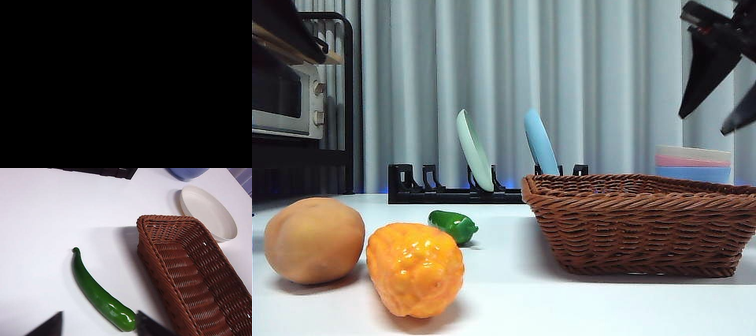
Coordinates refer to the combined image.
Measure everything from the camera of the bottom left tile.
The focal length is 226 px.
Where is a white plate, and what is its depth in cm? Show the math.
Position in the image: (208, 212)
Opposite edges: (181, 191), (236, 235)
Size in the image = sqrt((236 - 181)^2 + (235 - 191)^2) = 70 px
Actual size ≈ 19.9 cm
Depth = focal length * actual size / size in the image = 226 * 19.9 / 70 = 64.2 cm
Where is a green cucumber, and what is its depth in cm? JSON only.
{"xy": [98, 293], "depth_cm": 32.8}
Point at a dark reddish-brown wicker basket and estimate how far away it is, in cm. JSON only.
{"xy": [196, 288], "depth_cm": 44.6}
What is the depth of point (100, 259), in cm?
40.9
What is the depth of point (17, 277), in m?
0.326
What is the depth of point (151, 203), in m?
0.587
